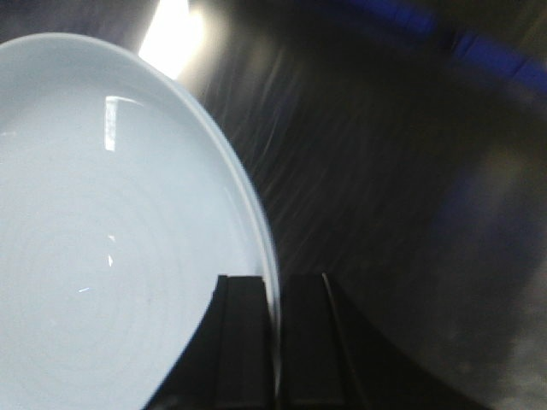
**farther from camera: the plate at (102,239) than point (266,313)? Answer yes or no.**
Yes

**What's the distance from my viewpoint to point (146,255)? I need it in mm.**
Roughly 230 mm from the viewpoint.

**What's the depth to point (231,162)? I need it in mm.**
Maybe 132 mm.

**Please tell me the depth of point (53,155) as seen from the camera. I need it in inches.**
8.3 in from the camera.

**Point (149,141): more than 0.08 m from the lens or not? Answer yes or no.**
Yes

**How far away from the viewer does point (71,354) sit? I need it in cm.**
19.1 cm, roughly.

